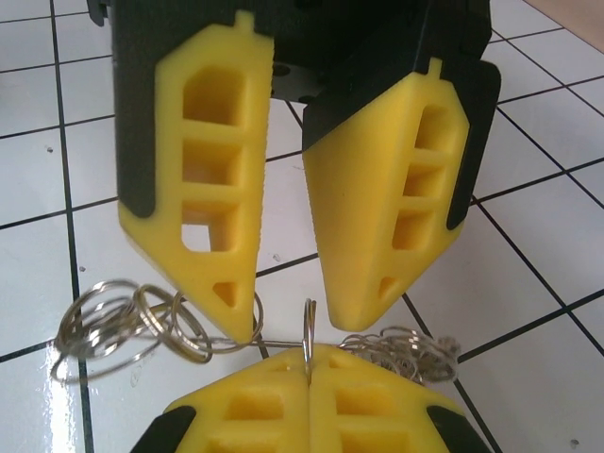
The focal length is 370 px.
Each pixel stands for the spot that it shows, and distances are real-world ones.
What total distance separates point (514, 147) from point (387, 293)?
31.9cm

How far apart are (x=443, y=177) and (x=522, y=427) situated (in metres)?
0.194

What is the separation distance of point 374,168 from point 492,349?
0.649 ft

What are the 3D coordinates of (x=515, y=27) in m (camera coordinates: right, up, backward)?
(0.275, 0.260, -0.473)

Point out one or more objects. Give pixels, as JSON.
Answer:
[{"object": "keyring", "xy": [132, 321]}]

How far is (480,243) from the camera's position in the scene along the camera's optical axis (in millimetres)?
279

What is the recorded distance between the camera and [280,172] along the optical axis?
0.308 metres

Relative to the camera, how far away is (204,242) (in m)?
0.266

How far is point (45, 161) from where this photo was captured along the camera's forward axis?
0.299 metres

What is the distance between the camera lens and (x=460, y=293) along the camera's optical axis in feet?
0.833

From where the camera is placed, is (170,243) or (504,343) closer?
(170,243)

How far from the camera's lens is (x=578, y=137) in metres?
0.357

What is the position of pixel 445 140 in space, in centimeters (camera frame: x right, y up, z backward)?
(3.5, 2.2, -8.9)

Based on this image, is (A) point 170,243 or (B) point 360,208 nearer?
(A) point 170,243

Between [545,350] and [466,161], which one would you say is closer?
[466,161]

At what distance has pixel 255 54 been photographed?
0.218 feet

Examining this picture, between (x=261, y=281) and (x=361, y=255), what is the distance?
166mm

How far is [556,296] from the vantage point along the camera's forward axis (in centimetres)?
25.7
